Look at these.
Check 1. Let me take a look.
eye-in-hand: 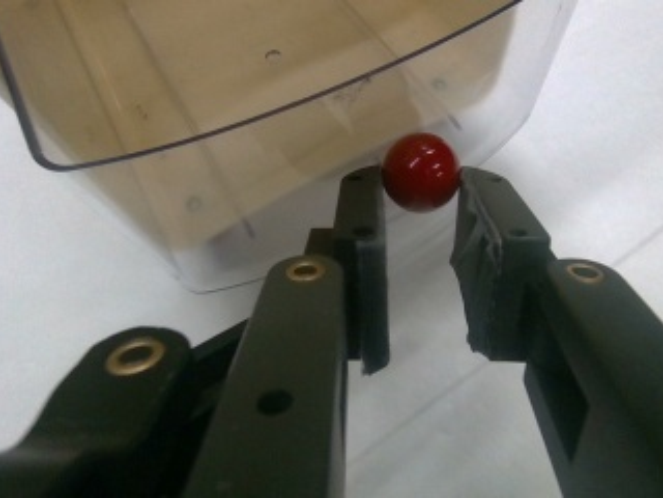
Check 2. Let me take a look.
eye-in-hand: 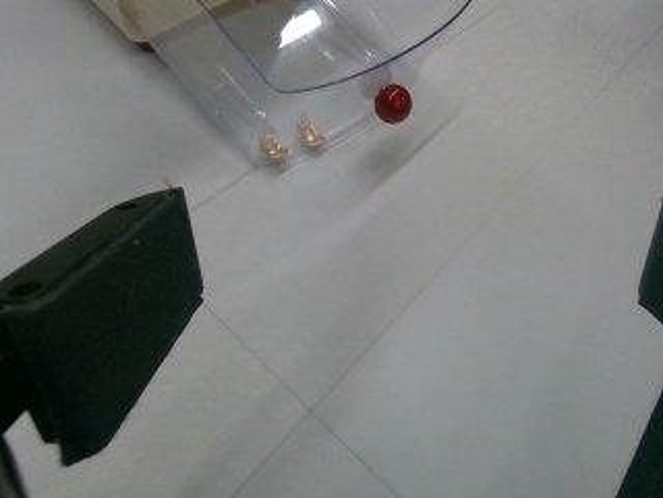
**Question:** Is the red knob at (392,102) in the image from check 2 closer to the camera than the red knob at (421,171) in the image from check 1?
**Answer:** no

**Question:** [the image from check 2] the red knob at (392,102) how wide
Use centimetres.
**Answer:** 1.7 cm

